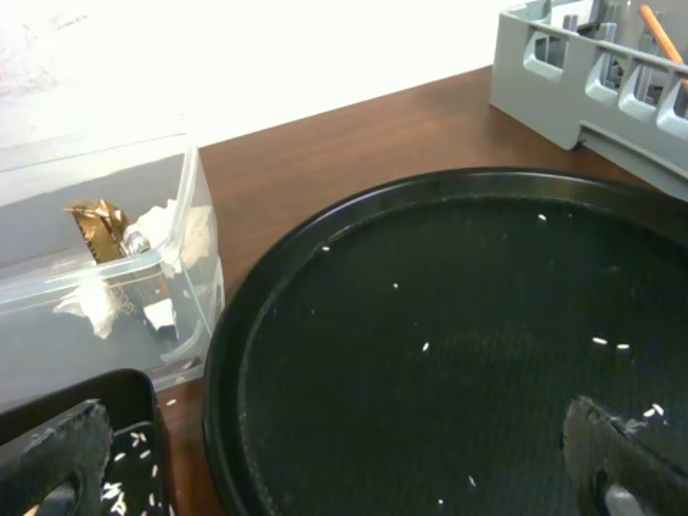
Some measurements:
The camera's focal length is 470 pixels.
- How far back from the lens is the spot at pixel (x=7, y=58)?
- Depth: 477 millimetres.
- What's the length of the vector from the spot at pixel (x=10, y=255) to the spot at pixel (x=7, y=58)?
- It's about 224 millimetres.
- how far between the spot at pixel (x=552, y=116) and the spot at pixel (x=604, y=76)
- Close to 63 millimetres.
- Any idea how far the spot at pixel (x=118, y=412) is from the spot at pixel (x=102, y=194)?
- The distance is about 204 millimetres.
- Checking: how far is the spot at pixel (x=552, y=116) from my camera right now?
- The spot at pixel (x=552, y=116) sits about 464 millimetres away.
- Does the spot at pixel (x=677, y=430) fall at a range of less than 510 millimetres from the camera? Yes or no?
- Yes
